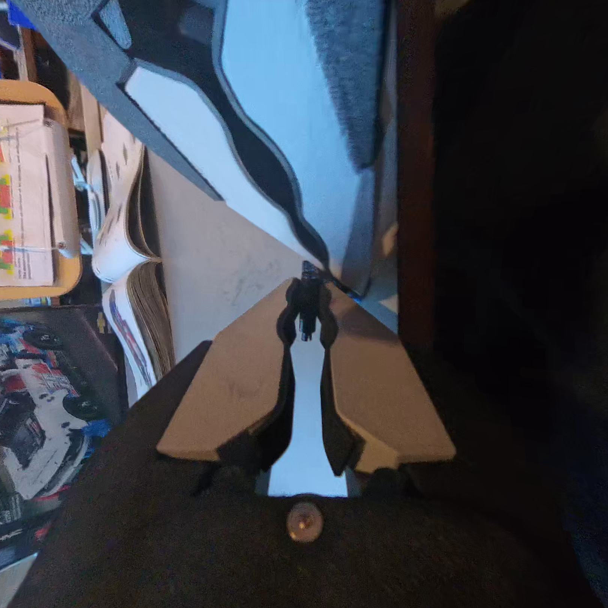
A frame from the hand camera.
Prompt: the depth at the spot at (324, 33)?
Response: The distance from the camera to the spot at (324, 33) is 57mm.

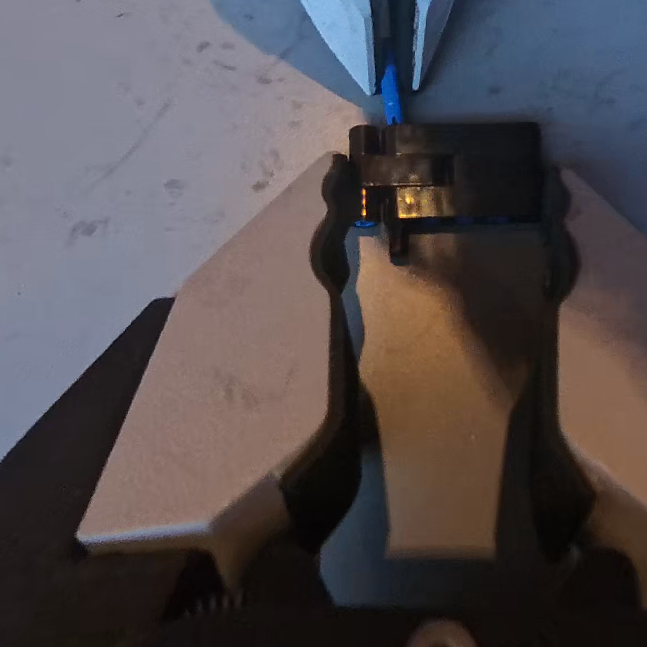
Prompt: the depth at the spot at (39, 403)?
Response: The distance from the camera to the spot at (39, 403) is 158mm.

